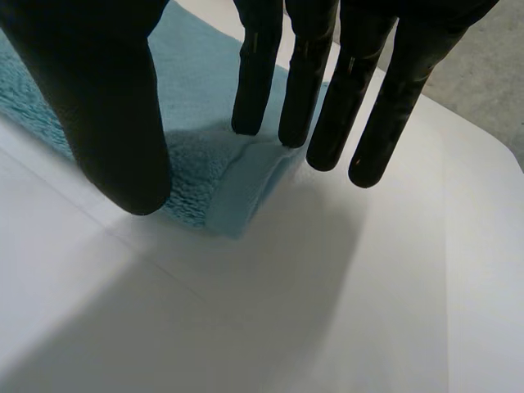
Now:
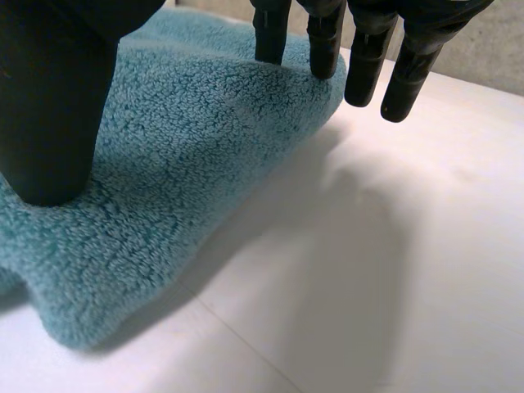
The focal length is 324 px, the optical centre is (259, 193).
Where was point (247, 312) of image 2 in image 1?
out of view
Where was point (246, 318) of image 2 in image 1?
out of view
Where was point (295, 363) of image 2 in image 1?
out of view
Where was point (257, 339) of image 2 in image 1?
out of view
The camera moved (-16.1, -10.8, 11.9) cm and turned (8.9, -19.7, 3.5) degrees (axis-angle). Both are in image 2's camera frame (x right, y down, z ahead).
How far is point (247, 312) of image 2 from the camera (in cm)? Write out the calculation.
Same point in image 1: out of view, so can't triangulate
Estimated depth: about 18.6 cm
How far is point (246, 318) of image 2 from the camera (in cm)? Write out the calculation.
Same point in image 1: out of view, so can't triangulate
Estimated depth: about 18.3 cm
